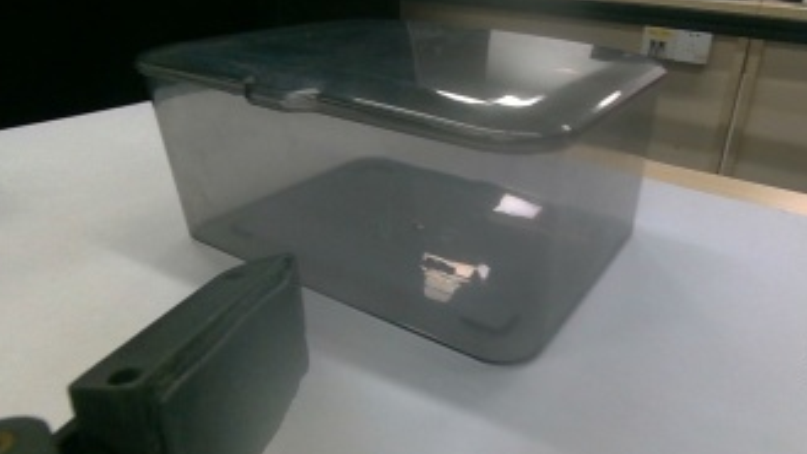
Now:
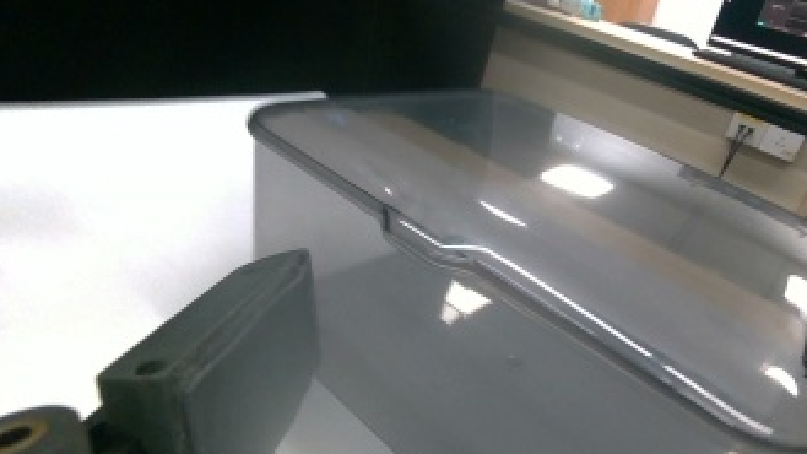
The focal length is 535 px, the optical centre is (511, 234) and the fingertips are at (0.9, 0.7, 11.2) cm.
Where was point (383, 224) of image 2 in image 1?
[247, 96]
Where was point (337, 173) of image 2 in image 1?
[208, 73]
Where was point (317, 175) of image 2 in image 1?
[195, 82]
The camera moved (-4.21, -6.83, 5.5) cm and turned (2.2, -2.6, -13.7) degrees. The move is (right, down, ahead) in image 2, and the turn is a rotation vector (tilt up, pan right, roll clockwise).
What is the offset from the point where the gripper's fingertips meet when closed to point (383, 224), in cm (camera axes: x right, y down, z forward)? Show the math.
In image 1: (247, 96)
Lens distortion: small
Without the rotation = (247, 96) rotated by (-2.2, 2.6, 13.7) degrees = (315, 66)
Shift in y = 66 - 224 = -158 px
Pixels from centre = 66 - 234 = -168 px
Depth = (focal length * move down - pixels from centre * move ahead) / shift = (535 * (-6.83) - (-168) * 5.5) / (-158) = (-3654.05 - (-924)) / (-158) = -2730.05 / (-158) = 17.3 cm
Right of the camera = (x - centre x) * depth / focal length = (383 - 511) * 17.3 / 535 = -4.1 cm
Down from the camera = (y - centre y) * depth / focal length = (224 - 234) * 17.3 / 535 = -0.3 cm
From the fingertips = (right, down, depth) - fingertips = (-4.1, -0.3, 17.3) - (0.9, 0.7, 11.2) = (-5.0, -1.0, 6.1) cm
Between the fingers? no
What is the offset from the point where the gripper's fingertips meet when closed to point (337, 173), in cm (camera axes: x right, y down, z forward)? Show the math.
In image 1: (208, 73)
Lens distortion: small
Without the rotation = (208, 73) rotated by (-2.2, 2.6, 13.7) degrees = (285, 37)
Shift in y = 37 - 173 = -136 px
Pixels from centre = 37 - 234 = -197 px
Depth = (focal length * move down - pixels from centre * move ahead) / shift = (535 * (-6.83) - (-197) * 5.5) / (-136) = (-3654.05 - (-1083.5)) / (-136) = -2570.55 / (-136) = 18.9 cm
Right of the camera = (x - centre x) * depth / focal length = (337 - 511) * 18.9 / 535 = -6.1 cm
Down from the camera = (y - centre y) * depth / focal length = (173 - 234) * 18.9 / 535 = -2.2 cm
From the fingertips = (right, down, depth) - fingertips = (-6.1, -2.2, 18.9) - (0.9, 0.7, 11.2) = (-7.0, -2.9, 7.7) cm
Between the fingers? no
